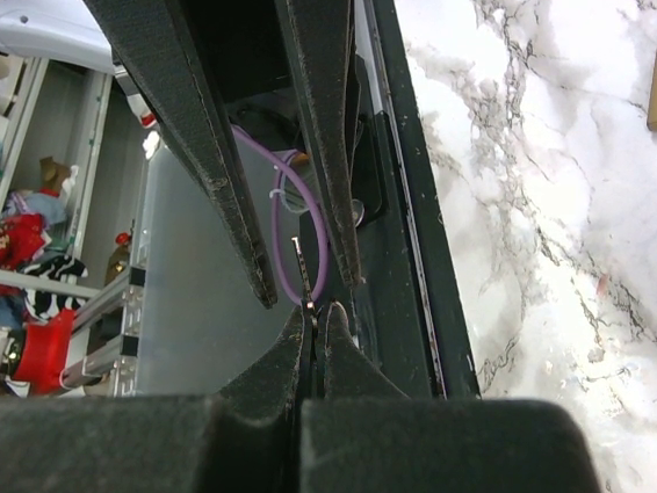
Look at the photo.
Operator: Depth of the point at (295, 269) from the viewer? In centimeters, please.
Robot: 46.8 centimeters from the camera.
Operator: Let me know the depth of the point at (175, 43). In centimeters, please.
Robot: Roughly 10.2 centimeters from the viewpoint.
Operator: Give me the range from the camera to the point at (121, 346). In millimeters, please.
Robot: Maybe 700 millimeters.
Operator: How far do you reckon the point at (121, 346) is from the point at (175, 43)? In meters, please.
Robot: Straight line: 0.691 meters.
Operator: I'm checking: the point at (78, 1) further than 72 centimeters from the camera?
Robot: no
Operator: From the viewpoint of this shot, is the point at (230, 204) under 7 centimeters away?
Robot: no
